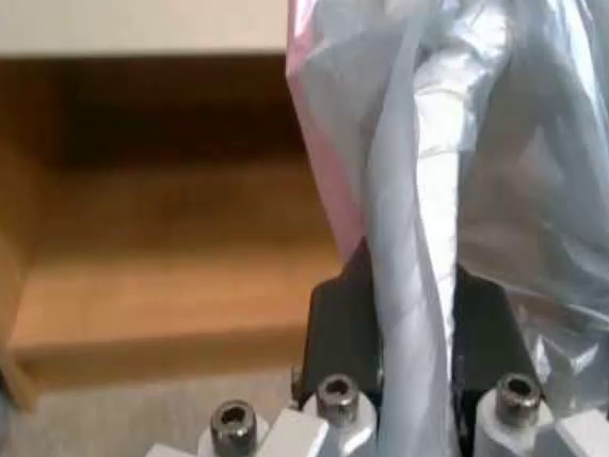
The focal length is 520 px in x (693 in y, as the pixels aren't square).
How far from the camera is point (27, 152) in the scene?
0.548 meters

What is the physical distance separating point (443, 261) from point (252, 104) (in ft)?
2.052

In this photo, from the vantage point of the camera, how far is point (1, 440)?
499 millimetres

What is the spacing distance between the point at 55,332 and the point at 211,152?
0.790 feet

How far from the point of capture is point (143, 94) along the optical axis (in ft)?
2.282

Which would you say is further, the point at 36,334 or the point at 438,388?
the point at 36,334

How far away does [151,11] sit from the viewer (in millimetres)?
331

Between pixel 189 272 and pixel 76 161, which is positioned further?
pixel 76 161

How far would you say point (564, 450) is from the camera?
0.242ft

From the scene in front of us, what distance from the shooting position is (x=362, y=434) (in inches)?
3.62

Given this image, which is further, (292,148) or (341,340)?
(292,148)

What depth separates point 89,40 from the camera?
1.108 feet

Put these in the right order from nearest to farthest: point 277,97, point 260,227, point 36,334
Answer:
point 36,334
point 260,227
point 277,97

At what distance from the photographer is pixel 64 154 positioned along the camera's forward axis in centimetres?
63.6

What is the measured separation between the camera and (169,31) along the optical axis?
0.339m

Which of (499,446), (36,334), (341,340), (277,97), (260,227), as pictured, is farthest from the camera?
(277,97)

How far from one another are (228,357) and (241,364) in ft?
0.056

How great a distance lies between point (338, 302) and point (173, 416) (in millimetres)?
449

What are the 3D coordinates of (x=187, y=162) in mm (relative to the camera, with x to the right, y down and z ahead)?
(-138, -58, 641)

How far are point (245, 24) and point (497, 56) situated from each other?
0.776 feet

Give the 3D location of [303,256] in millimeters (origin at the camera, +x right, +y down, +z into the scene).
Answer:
(0, 23, 561)

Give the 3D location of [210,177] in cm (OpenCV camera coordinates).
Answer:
(-10.8, -4.4, 62.5)

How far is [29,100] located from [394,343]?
554 millimetres
